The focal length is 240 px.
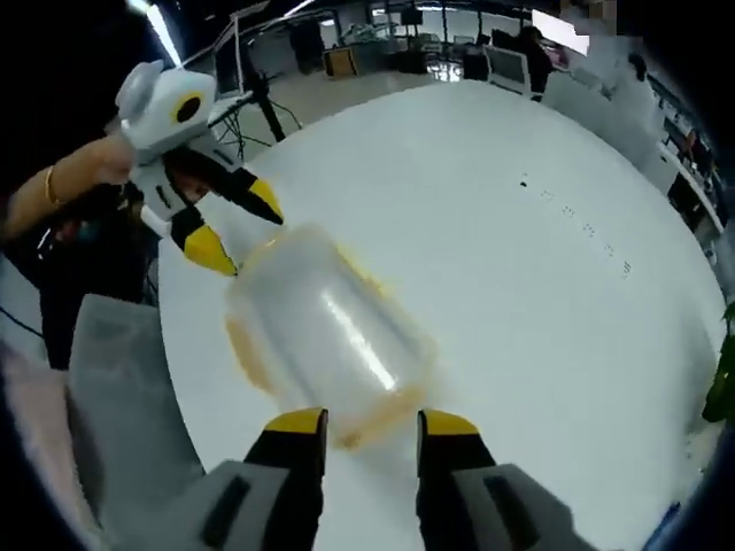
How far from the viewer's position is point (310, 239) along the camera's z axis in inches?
11.88

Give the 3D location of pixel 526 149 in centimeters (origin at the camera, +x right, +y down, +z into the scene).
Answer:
(30.8, -28.1, 33.6)

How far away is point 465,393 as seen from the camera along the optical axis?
18.9 centimetres

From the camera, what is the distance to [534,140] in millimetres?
352

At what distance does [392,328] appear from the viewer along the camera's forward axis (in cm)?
23.0

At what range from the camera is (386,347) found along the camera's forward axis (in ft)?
0.729

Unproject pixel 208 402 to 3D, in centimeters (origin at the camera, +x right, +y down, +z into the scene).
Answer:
(-19.4, 13.2, 22.3)

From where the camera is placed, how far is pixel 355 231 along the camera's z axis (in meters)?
0.294

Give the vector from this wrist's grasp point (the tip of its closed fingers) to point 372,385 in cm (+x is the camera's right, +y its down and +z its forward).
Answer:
(-0.8, 2.8, 8.1)

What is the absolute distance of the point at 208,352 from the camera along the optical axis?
0.254 metres

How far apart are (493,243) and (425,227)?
0.276 feet

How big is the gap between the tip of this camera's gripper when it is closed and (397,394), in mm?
82

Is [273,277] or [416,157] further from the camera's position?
[416,157]

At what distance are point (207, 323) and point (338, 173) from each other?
30.4cm

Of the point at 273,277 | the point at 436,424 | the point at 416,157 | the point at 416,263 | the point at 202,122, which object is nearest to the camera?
the point at 436,424

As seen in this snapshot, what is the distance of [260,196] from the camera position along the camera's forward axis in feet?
0.627

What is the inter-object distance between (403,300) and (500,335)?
10.3 cm

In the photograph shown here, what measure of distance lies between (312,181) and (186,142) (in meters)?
0.241

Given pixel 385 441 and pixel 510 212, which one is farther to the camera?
pixel 510 212

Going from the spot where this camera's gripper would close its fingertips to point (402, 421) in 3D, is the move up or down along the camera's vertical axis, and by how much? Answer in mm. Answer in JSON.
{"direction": "down", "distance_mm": 57}

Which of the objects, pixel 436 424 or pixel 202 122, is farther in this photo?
pixel 202 122

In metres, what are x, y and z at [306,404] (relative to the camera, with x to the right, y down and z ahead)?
(-0.060, 0.107, 0.209)

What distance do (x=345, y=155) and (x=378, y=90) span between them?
3.238 m

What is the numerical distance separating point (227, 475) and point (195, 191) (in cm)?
25.2

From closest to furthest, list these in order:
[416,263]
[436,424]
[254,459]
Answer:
1. [254,459]
2. [436,424]
3. [416,263]

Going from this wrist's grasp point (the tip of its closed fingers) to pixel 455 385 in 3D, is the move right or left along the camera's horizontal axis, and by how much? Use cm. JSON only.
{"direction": "right", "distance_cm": 6.5}

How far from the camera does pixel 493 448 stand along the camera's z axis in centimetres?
16.0
